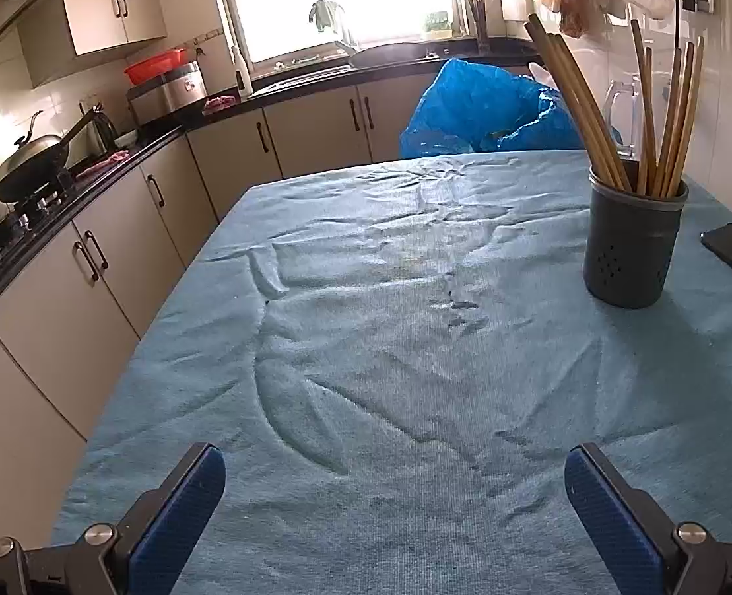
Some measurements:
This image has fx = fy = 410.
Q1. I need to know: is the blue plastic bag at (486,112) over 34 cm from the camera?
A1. Yes.

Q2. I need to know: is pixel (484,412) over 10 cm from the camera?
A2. Yes.

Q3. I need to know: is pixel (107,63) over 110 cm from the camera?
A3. Yes.

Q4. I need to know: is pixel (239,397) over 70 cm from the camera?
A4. No.

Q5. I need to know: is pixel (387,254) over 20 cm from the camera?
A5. Yes.

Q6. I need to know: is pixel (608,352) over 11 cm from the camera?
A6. Yes.

